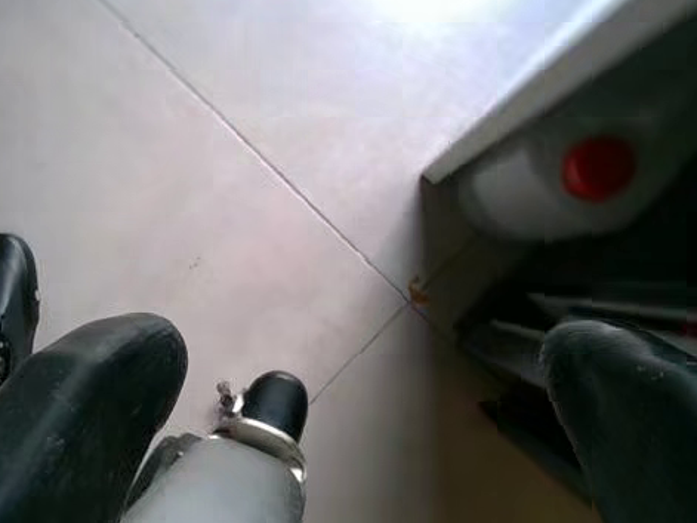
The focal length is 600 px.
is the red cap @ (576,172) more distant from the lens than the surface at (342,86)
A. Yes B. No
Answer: B
